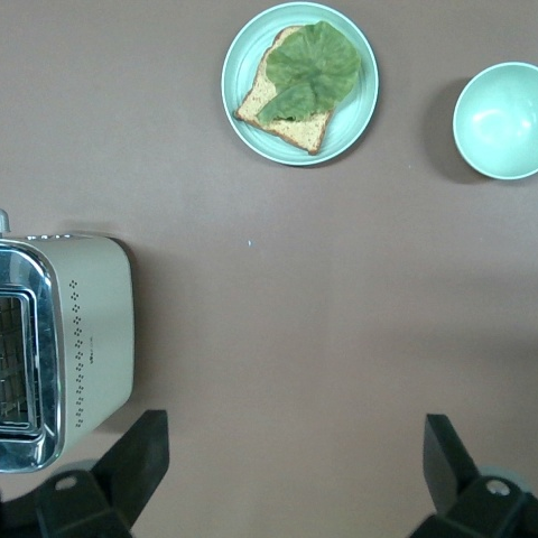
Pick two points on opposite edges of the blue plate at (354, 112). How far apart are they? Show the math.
Physical span ≈ 19.9 cm
Edges: (225, 59), (373, 108)
Span in the image = √((373 - 225)² + (108 - 59)²) = 156 px
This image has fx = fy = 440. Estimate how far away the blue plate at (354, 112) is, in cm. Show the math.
Distance from the camera = focal length · physical span / span in the image = 440 · 19.9 / 156 = 56.1 cm
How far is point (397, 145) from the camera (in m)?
0.57
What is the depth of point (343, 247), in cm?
58.8
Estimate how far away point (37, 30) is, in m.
0.57
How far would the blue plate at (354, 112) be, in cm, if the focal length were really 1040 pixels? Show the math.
Distance from the camera = focal length · physical span / span in the image = 1040 · 19.9 / 156 = 132.7 cm
